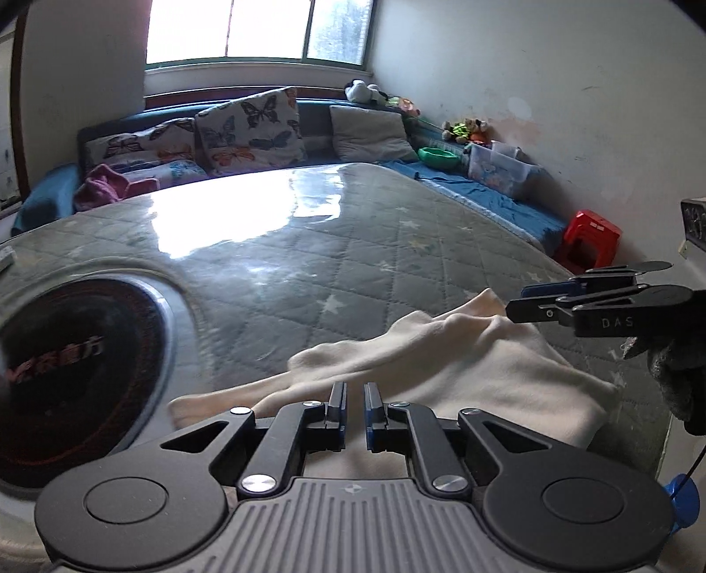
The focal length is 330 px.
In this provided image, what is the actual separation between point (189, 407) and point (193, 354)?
0.057m

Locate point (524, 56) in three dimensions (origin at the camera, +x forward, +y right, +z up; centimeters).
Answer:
(147.4, 112.2, 169.4)

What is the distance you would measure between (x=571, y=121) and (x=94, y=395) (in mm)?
2332

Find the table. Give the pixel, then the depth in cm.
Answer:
(353, 246), 36.5 cm

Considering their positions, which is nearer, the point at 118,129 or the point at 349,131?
the point at 118,129

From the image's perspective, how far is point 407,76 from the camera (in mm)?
2282

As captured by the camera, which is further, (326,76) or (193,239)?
(326,76)

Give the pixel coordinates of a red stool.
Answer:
(587, 239)

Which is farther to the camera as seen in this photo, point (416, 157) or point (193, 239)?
point (416, 157)

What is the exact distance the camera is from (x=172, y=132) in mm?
1307

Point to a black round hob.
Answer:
(66, 365)

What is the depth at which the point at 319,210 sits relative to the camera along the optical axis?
43.5 centimetres

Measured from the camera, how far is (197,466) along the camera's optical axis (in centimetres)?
6.1

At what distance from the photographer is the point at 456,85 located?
198.9 centimetres

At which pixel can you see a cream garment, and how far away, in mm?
[463, 365], 221 mm

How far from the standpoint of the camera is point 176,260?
303 mm

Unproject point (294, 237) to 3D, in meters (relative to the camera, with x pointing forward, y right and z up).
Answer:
(0.364, -0.070, 0.083)

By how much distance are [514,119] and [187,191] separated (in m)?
2.177

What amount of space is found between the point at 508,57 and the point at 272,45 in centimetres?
185.6

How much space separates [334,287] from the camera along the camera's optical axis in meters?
0.299

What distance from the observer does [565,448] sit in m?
0.064
